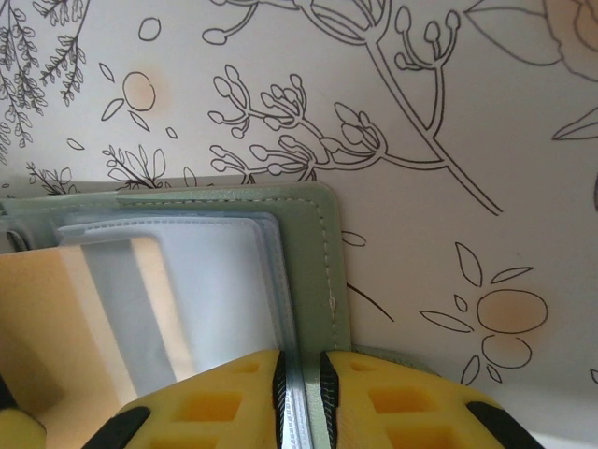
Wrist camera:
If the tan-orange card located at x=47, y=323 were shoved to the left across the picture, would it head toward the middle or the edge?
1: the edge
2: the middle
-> 1
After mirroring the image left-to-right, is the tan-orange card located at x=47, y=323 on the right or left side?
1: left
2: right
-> 2
